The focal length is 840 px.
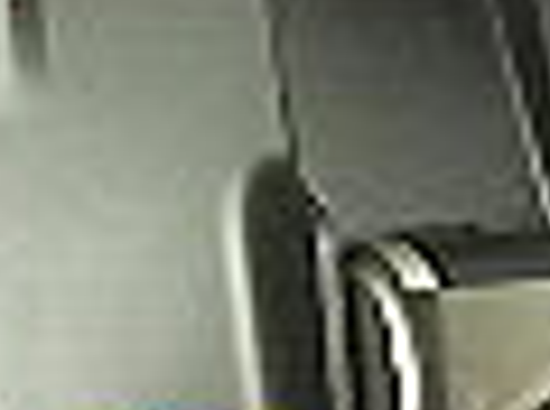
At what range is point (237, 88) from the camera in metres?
0.467

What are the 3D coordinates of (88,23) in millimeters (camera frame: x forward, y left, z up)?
(451, 95, 94)

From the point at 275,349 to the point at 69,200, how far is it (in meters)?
0.125

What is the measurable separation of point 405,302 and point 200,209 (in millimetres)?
127

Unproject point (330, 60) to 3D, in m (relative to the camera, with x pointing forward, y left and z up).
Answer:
(0.530, -0.036, 0.090)

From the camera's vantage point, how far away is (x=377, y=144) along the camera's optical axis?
0.520 metres

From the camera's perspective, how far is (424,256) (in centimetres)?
39.7

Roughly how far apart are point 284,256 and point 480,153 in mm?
183

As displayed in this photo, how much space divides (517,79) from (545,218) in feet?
0.326

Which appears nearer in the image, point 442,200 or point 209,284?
point 209,284

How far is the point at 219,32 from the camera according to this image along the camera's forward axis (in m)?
0.473

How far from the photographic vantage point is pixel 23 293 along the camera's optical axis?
15.88 inches

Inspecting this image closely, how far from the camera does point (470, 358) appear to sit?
0.328 m

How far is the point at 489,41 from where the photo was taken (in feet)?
1.872

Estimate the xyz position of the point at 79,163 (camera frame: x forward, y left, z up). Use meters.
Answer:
(0.429, 0.096, 0.020)

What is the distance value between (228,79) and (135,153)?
0.226ft

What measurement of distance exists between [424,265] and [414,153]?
15.5cm

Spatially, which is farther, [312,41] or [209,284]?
[312,41]

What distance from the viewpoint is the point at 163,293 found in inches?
16.59

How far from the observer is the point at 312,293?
16.12 inches
